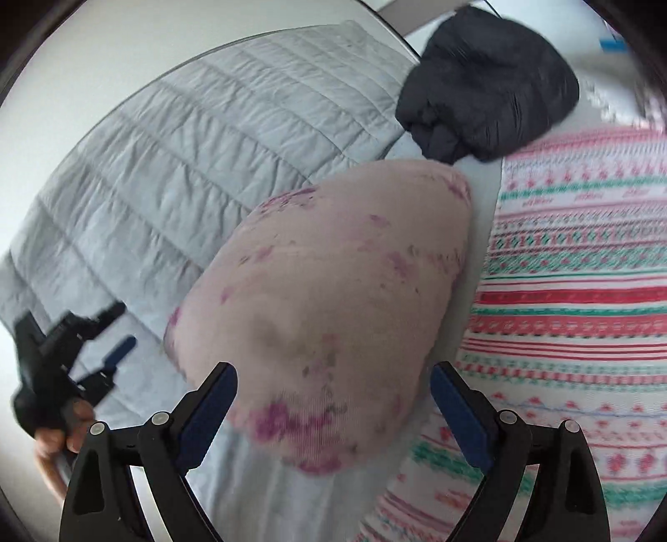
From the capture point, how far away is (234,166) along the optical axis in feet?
1.40

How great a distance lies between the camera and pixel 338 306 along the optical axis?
14.4 centimetres

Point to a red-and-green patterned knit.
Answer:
(575, 292)

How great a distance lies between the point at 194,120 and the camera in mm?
401

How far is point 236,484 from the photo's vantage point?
0.750 feet

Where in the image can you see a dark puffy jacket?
(488, 79)

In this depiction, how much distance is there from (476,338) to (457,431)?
0.14m

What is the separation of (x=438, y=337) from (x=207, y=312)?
0.20m

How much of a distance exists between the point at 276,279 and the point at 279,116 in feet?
1.67

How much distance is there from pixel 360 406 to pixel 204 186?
0.44 m

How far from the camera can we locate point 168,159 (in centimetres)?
37.3

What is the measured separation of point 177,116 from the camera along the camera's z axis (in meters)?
0.39

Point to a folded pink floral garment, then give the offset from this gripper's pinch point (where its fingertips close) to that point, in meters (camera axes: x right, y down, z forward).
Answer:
(334,300), offset (0.000, -0.029, 0.016)

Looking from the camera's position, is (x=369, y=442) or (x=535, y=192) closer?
(x=369, y=442)

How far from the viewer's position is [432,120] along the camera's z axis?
0.36 metres

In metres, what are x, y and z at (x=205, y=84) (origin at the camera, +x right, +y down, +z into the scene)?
(-0.304, -0.487, 0.417)

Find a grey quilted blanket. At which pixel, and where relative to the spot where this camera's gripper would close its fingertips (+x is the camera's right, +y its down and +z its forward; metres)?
(175, 159), offset (-0.299, -0.281, 0.251)

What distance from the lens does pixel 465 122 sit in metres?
0.30

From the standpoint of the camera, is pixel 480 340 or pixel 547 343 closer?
pixel 547 343

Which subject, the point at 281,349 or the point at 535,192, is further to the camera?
the point at 535,192

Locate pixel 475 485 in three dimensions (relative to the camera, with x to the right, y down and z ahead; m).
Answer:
(0.093, 0.129, 0.109)
